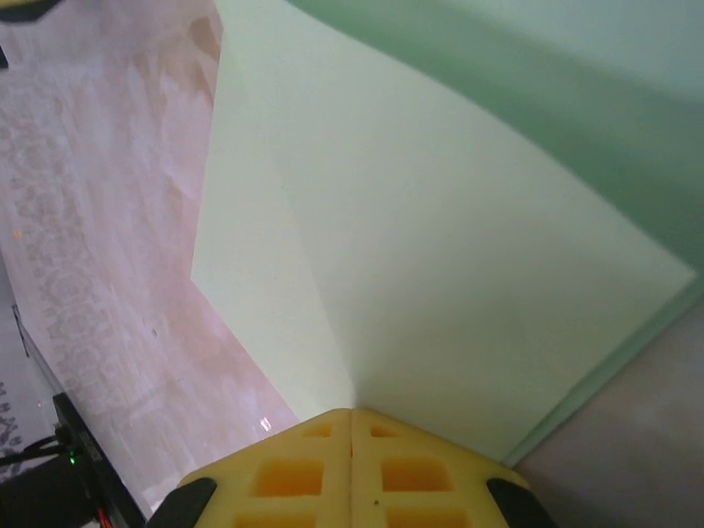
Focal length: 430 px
Question: Find the depth of the point at (191, 398).
Answer: 16.2 cm.

Question: Could you check if the point at (166, 432) is closer to the camera than 40 cm? Return a boolean.
Answer: True

Question: between the point at (9, 413) and the point at (103, 212) which is further from camera
Answer: The point at (9, 413).

